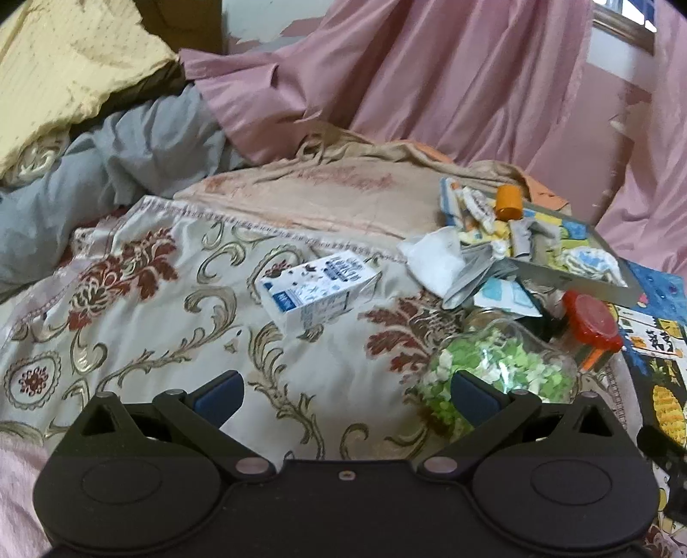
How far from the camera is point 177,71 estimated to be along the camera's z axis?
394mm

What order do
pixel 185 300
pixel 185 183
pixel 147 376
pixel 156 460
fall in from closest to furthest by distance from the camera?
pixel 156 460, pixel 147 376, pixel 185 300, pixel 185 183

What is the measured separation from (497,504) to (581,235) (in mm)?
706

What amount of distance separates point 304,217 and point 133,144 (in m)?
0.296

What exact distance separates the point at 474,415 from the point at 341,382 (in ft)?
0.565

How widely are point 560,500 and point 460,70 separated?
2.593ft

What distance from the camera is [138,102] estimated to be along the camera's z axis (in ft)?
1.188

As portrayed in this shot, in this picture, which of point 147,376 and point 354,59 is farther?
point 354,59

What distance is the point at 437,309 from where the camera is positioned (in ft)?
1.158

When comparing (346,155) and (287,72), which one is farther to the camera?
(346,155)

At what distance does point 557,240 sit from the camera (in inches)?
15.93

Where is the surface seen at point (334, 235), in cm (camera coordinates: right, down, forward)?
(-1.7, -8.0, 42.2)

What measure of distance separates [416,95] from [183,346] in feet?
2.134

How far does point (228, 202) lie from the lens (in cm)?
44.1

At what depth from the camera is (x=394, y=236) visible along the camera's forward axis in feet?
1.431

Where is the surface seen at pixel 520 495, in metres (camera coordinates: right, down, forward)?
(0.032, 0.037, 0.045)

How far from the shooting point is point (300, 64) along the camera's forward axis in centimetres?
49.6

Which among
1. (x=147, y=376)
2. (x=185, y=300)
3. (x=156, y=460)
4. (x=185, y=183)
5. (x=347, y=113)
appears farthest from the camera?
(x=347, y=113)

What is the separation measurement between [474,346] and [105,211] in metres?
0.508

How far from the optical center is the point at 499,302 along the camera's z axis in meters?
0.295

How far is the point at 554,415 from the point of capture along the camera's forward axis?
0.075 meters

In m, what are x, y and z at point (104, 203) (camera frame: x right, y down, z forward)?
(-0.358, -0.137, 0.358)

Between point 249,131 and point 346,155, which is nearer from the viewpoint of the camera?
point 249,131
